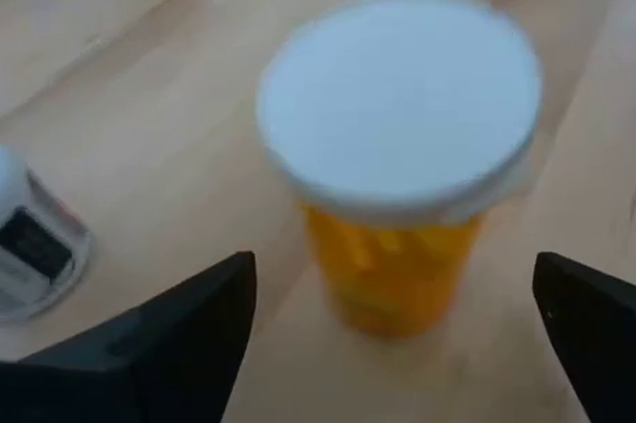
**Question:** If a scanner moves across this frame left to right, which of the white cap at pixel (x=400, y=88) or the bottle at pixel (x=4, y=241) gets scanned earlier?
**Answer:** the bottle

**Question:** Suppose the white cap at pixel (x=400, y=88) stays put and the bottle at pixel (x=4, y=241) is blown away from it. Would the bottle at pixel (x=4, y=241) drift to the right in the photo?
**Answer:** no

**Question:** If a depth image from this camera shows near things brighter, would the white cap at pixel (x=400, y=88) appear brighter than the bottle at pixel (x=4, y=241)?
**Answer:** yes

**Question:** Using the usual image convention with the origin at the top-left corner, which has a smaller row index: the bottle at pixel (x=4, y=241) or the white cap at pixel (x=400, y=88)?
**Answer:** the white cap

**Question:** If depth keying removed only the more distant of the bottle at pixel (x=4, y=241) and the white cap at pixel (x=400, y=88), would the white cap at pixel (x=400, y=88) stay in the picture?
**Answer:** yes

